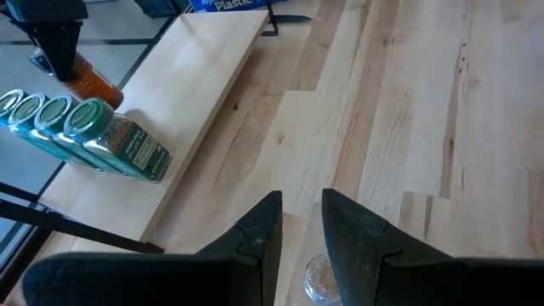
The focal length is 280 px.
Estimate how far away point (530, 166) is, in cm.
26.6
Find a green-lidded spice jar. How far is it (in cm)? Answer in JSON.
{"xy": [53, 113], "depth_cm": 27.1}
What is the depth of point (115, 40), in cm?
257.6
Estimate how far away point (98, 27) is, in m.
2.837
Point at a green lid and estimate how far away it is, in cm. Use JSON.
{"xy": [89, 118], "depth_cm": 25.0}
